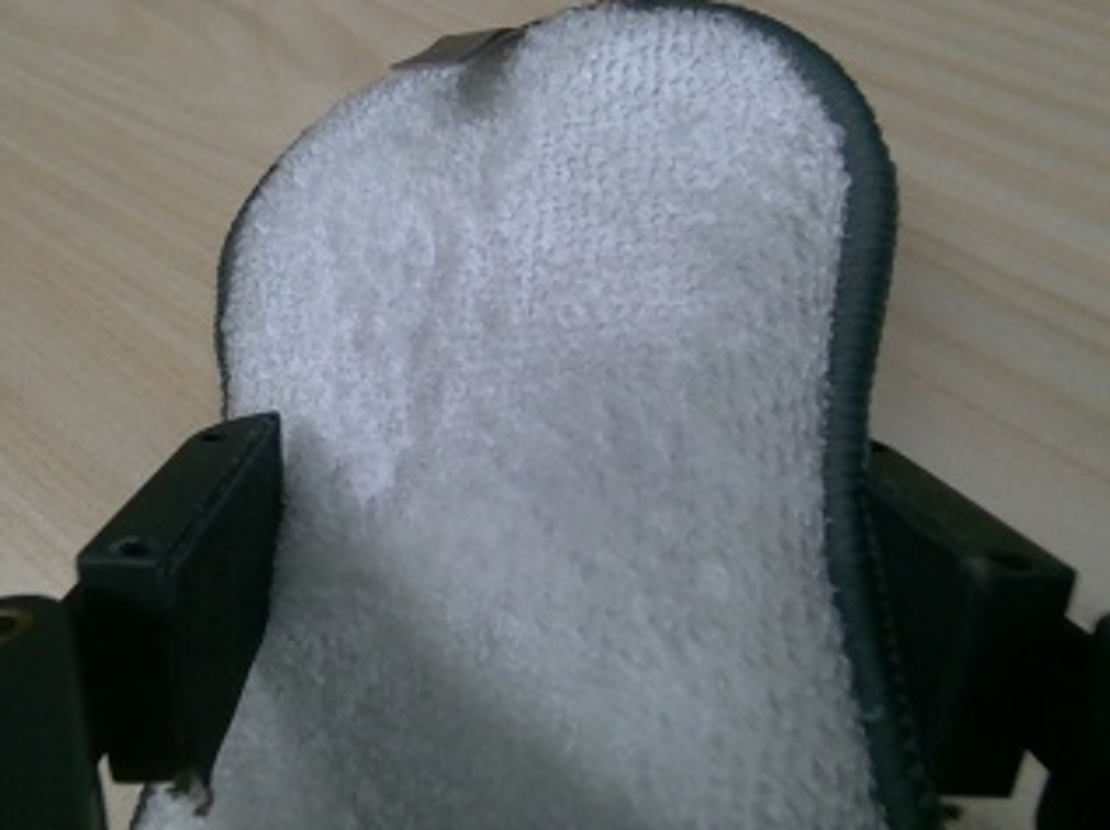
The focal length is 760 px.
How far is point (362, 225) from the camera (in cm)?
10.0
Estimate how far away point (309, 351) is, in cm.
9.8
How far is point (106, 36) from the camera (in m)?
0.161
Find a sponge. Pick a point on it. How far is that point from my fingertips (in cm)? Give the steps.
Where the fingertips would meet: at (514, 453), depth ≈ 11.2 cm
Sponge: at (562, 250), depth ≈ 9.1 cm
Forward = object depth - fingertip depth = 9.1 - 11.2 = -2.1 cm
Right of the fingertips ≈ 0.4 cm
Down from the fingertips ≈ -2.6 cm
Distance = sqrt(forward^2 + right^2 + down^2) = sqrt((-2.1)^2 + 0.4^2 + (-2.6)^2) = 3.4 cm
